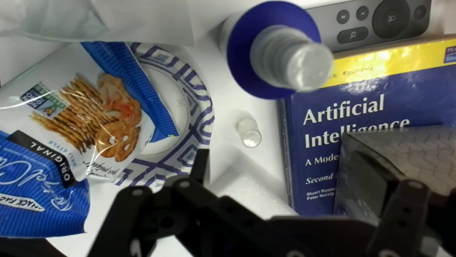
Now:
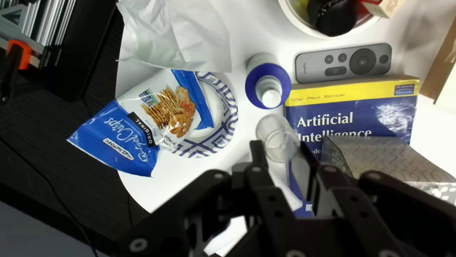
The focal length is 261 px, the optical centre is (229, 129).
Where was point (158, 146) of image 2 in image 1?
[85, 182]
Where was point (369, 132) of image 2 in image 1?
[406, 122]
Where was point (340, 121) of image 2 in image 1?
[366, 110]
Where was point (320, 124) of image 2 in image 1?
[337, 117]
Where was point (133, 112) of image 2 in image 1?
[19, 132]
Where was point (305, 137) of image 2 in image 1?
[316, 138]
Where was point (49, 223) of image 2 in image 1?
out of view
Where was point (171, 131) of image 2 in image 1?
[102, 154]
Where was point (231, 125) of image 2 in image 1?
[205, 128]
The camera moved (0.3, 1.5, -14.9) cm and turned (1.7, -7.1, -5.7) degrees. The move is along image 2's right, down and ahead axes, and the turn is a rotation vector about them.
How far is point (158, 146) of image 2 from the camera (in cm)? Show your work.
Match in image 1: (85, 182)
Lens distortion: small
Corrected for the turn = (85, 182) rotated by (-1.7, 7.1, 5.7) degrees = (119, 174)
Parallax in x = 119 − 158 = -39 px
Pixels from centre = 119 − 229 = -110 px
Depth = (focal length × move right − pixels from centre × move ahead) / parallax = (261 × 0.3 − (-110) × (-14.9)) / (-39) = (78.3 − 1639) / (-39) = -1560.7 / (-39) = 40.0 cm
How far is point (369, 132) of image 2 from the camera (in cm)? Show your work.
Match in image 1: (406, 122)
Lens distortion: small
Corrected for the turn = (406, 122) rotated by (-1.7, 7.1, 5.7) degrees = (457, 151)
Parallax in x = 457 − 369 = 88 px
Pixels from centre = 457 − 229 = 228 px
Depth = (focal length × move right − pixels from centre × move ahead) / parallax = (261 × 0.3 − 228 × (-14.9)) / 88 = (78.3 − (-3397.2)) / 88 = 3475.5 / 88 = 39.5 cm
